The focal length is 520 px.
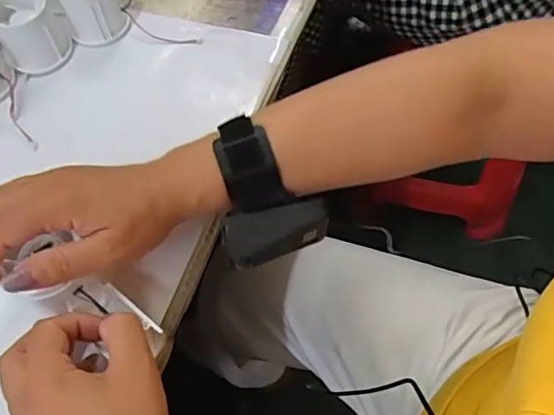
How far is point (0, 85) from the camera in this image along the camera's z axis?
46.5 cm

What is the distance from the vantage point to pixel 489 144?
33.4 centimetres

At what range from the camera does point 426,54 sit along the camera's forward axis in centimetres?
33.2

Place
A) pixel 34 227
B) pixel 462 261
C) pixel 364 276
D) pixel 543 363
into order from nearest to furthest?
pixel 543 363
pixel 34 227
pixel 364 276
pixel 462 261

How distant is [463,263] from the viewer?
109.8 cm

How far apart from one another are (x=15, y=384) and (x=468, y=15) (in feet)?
2.355

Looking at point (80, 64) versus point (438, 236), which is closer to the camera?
point (80, 64)

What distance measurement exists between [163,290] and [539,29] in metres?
0.284

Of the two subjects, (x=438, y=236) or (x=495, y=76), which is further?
(x=438, y=236)

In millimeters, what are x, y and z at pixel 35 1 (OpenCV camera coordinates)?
(-210, -178, 470)

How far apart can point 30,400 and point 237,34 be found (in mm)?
357

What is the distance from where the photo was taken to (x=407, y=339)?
533 mm

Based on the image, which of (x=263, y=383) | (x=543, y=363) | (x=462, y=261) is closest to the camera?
(x=543, y=363)

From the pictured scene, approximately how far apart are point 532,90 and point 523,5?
0.510 m

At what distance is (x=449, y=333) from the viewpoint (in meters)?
0.468

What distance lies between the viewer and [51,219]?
305 mm

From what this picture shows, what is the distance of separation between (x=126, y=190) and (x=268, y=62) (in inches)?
8.36

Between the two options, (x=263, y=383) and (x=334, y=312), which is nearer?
(x=334, y=312)

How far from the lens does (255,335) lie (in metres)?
0.654

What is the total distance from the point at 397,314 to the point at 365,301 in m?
0.035

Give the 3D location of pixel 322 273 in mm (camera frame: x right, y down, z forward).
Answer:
(48, 70, 552)

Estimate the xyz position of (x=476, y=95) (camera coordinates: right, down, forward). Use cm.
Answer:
(11.6, -6.5, 31.6)

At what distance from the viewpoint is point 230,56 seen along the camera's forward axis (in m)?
0.484
